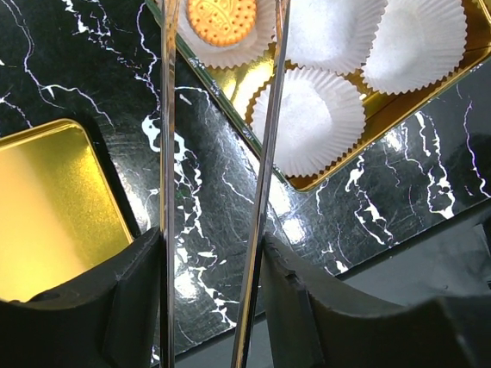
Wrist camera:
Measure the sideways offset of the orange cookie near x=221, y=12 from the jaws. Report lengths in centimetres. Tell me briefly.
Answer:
Estimate: 0.4 cm to the right.
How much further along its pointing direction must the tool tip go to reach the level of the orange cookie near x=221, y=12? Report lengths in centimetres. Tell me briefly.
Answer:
16.3 cm from the fingertips.
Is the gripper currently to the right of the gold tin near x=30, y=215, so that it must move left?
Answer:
yes
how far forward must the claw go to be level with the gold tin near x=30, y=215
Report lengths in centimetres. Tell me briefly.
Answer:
It's 8.3 cm.
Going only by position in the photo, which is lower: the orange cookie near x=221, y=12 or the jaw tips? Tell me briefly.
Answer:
In the photo, the jaw tips appear lower than the orange cookie near x=221, y=12.
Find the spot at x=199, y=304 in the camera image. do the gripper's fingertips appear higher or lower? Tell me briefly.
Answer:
In the camera image, the gripper's fingertips appear higher than the spot at x=199, y=304.
